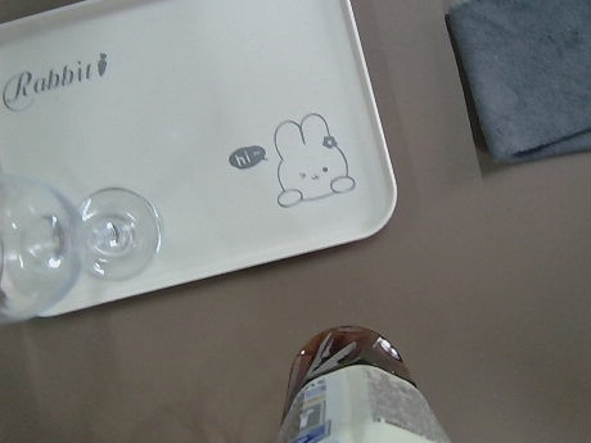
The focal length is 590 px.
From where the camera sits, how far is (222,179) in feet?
1.49

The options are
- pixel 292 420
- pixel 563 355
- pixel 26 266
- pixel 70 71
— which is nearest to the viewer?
pixel 292 420

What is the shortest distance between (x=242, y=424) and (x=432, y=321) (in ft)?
0.54

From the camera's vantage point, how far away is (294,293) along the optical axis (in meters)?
0.45

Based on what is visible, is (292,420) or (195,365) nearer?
(292,420)

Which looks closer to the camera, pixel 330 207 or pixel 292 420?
pixel 292 420

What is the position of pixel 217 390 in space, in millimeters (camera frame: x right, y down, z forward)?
(-59, 130, 462)

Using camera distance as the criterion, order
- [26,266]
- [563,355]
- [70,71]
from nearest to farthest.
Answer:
[26,266] < [563,355] < [70,71]

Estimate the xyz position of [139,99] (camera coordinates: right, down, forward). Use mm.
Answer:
(-119, -94, 460)

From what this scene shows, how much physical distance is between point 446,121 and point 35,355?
36.4 cm

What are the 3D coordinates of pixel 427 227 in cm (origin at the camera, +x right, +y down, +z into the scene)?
(9.9, 0.5, 44.2)

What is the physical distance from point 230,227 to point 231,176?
1.54 inches

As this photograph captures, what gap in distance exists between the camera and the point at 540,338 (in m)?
0.43

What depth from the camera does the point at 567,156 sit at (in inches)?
16.88

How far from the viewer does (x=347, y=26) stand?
17.35 inches

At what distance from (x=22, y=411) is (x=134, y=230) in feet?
0.55

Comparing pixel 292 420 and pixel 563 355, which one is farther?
pixel 563 355

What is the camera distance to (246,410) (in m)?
0.46

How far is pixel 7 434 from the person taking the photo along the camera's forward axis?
48.1 centimetres

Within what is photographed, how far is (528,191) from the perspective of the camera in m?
0.43

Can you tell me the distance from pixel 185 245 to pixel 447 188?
20.3cm

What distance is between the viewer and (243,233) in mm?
454

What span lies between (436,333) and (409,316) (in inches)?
0.93
